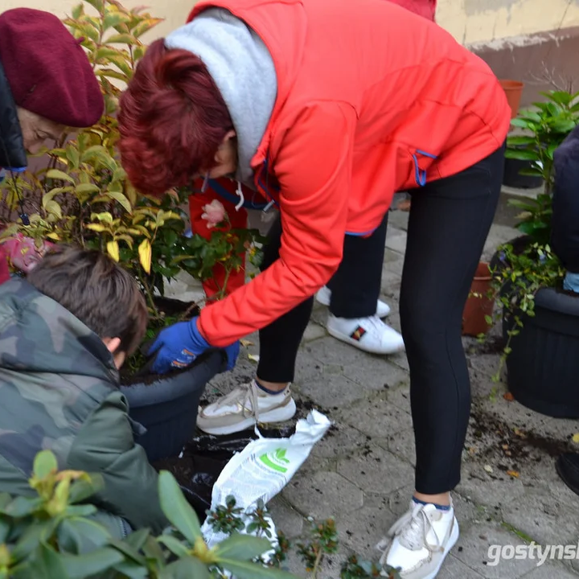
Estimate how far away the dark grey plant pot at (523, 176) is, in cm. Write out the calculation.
Edges: (503, 179), (542, 179)
Physical size ≈ 28.0 cm
Size in the image = 542 − 503 = 39 px
Focal length ≈ 780 px
Distance = focal length × physical size / size in the image = 780 × 28.0 / 39 = 560.0 cm
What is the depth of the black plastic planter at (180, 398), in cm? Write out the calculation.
Edges: (121, 392), (226, 356)
Physical size ≈ 31.8 cm
Size in the image = √((226 − 121)² + (392 − 356)²) = 111 px
Distance = focal length × physical size / size in the image = 780 × 31.8 / 111 = 223.5 cm
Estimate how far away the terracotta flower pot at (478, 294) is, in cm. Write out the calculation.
Edges: (485, 262), (473, 336)
Physical size ≈ 33.9 cm
Size in the image = √((485 − 473)² + (336 − 262)²) = 75 px
Distance = focal length × physical size / size in the image = 780 × 33.9 / 75 = 352.6 cm
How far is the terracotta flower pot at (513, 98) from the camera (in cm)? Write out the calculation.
Edges: (502, 79), (514, 117)
Physical size ≈ 27.4 cm
Size in the image = √((514 − 502)² + (117 − 79)²) = 40 px
Distance = focal length × physical size / size in the image = 780 × 27.4 / 40 = 534.3 cm
